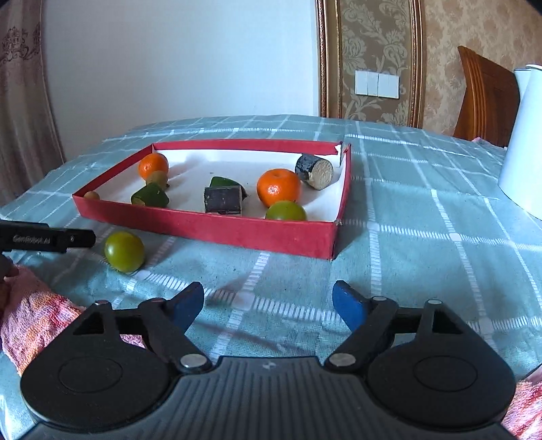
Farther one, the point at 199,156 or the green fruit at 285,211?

point at 199,156

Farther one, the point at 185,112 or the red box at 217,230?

point at 185,112

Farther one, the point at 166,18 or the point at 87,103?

point at 87,103

